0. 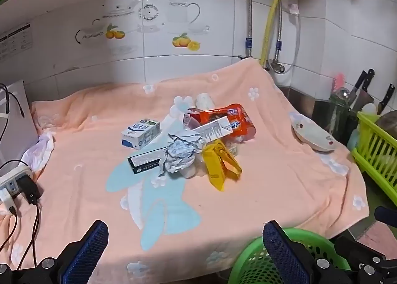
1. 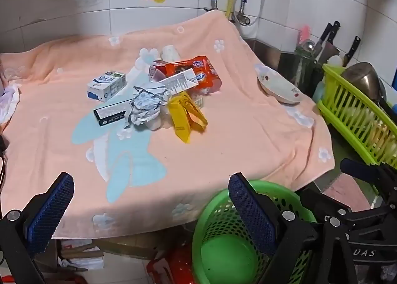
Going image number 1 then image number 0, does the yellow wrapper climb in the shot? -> No.
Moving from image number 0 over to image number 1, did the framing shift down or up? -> Down.
